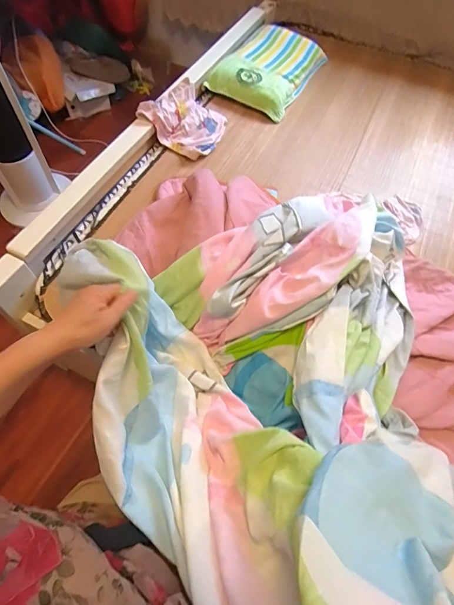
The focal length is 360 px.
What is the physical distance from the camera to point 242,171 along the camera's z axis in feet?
3.31

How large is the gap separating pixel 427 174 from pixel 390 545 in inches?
41.18

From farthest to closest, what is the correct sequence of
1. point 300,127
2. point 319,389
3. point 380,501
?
point 300,127 > point 319,389 > point 380,501

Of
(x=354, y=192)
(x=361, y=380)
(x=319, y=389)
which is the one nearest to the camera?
(x=319, y=389)

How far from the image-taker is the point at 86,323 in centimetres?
42.3

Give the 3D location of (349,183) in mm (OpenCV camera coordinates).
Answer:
(346, -338, 1016)

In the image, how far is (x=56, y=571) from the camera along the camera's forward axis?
0.25 m

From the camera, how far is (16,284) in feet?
2.46

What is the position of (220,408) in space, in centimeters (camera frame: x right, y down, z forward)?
(-1.1, 17.6, 59.4)

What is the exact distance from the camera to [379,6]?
52.04 inches

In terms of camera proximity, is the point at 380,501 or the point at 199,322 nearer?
the point at 380,501

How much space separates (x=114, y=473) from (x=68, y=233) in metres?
0.58

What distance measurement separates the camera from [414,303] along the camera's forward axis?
807 mm

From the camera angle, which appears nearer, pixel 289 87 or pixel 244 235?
pixel 244 235

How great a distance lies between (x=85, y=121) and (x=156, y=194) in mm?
1133

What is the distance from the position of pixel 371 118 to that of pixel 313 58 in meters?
0.31

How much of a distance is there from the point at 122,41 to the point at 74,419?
1699 millimetres

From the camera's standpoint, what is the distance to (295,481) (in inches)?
16.61

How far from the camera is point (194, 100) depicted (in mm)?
1057

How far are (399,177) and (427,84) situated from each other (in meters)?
0.56

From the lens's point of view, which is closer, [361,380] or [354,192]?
[361,380]

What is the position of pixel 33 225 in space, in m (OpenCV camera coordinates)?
(-0.418, -0.167, 0.773)

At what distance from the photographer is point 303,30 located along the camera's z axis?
1.40 m
